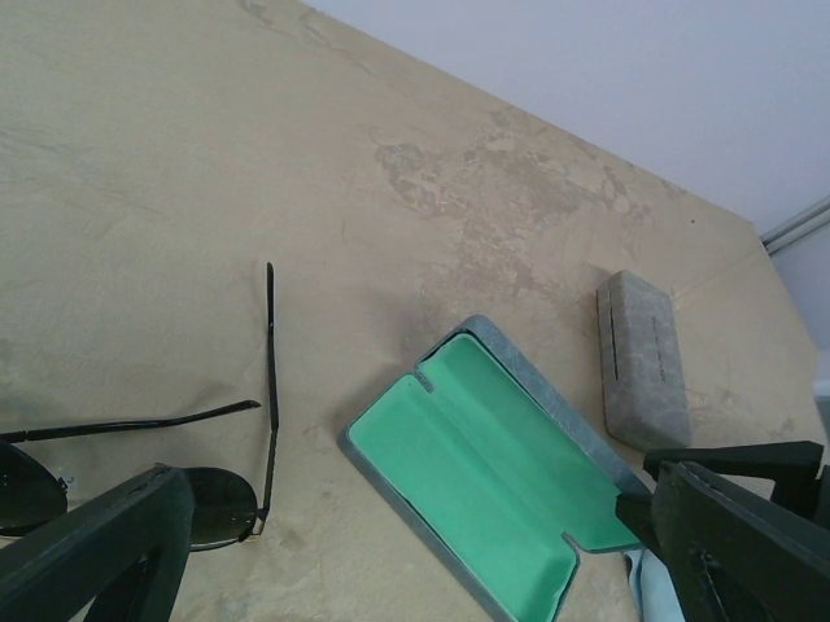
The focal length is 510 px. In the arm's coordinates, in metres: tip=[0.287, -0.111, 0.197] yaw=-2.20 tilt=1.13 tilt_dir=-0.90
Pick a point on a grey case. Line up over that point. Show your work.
Grey case: pixel (643, 389)
Spot straight below the gripper: (226, 591)
Error right in the image ≈ 0.280 m
Error up in the image ≈ 0.151 m
Image right, in the arm's axes = (cos(yaw), sin(yaw)) = (cos(-2.20), sin(-2.20)) = (-0.589, -0.808)
Image up, in the arm's axes = (-sin(yaw), cos(yaw)) = (0.808, -0.589)
Move = error right * image right + error up * image up = 0.280 * (-0.589, -0.808) + 0.151 * (0.808, -0.589) = (-0.043, -0.315) m
New position = tip + move = (0.287, -0.111) + (-0.043, -0.315) = (0.244, -0.426) m
Length of the move = sqrt((-0.043)^2 + (-0.315)^2) = 0.318 m
Lined up to begin with (within 0.02 m)? 0.318 >= 0.02, so no
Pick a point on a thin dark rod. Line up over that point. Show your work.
Thin dark rod: pixel (151, 424)
Spot straight below the gripper: (226, 591)
Error right in the image ≈ -0.051 m
Error up in the image ≈ 0.070 m
Image right, in the arm's axes = (cos(yaw), sin(yaw)) = (cos(-2.20), sin(-2.20)) = (-0.589, -0.808)
Image up, in the arm's axes = (-sin(yaw), cos(yaw)) = (0.808, -0.589)
Move = error right * image right + error up * image up = -0.051 * (-0.589, -0.808) + 0.070 * (0.808, -0.589) = (0.087, 0.000) m
New position = tip + move = (0.287, -0.111) + (0.087, 0.000) = (0.374, -0.111) m
Length of the move = sqrt(0.087^2 + 0.000^2) = 0.087 m
Lined up to begin with (within 0.02 m)? 0.087 >= 0.02, so no
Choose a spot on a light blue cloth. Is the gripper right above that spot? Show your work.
Light blue cloth: pixel (650, 579)
Spot straight below the gripper: (226, 591)
Error right in the image ≈ 0.271 m
Error up in the image ≈ 0.019 m
Image right, in the arm's axes = (cos(yaw), sin(yaw)) = (cos(-2.20), sin(-2.20)) = (-0.589, -0.808)
Image up, in the arm's axes = (-sin(yaw), cos(yaw)) = (0.808, -0.589)
Move = error right * image right + error up * image up = 0.271 * (-0.589, -0.808) + 0.019 * (0.808, -0.589) = (-0.144, -0.230) m
New position = tip + move = (0.287, -0.111) + (-0.144, -0.230) = (0.143, -0.341) m
Length of the move = sqrt((-0.144)^2 + (-0.230)^2) = 0.271 m
Lined up (within 0.02 m)? 0.271 >= 0.02, so no
